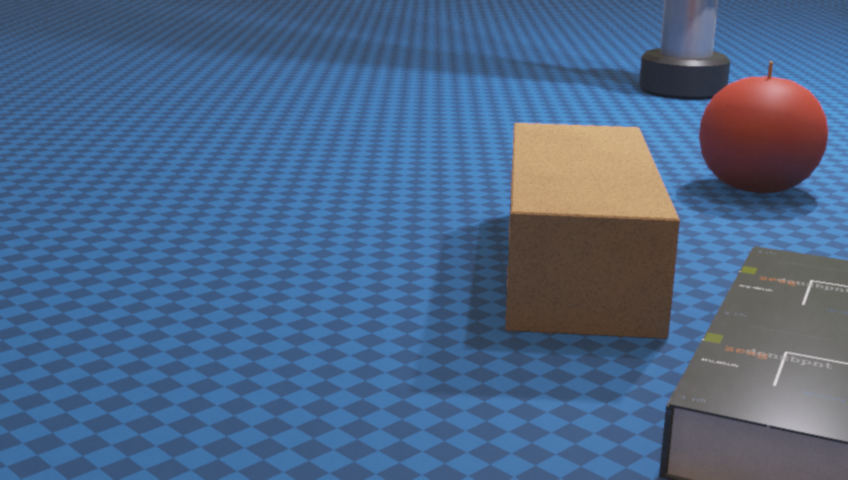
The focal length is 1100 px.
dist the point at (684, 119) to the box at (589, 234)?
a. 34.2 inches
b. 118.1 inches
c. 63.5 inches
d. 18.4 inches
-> d.
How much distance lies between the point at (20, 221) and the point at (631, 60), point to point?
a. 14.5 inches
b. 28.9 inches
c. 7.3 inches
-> b.
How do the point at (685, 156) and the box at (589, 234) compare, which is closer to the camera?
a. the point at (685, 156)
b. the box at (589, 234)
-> b.
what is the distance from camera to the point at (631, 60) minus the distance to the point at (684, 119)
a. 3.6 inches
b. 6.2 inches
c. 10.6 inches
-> c.
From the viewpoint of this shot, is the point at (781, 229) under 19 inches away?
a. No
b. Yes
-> a.
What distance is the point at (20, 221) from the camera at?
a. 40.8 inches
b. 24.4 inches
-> b.
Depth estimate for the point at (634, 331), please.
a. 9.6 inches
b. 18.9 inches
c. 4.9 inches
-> b.
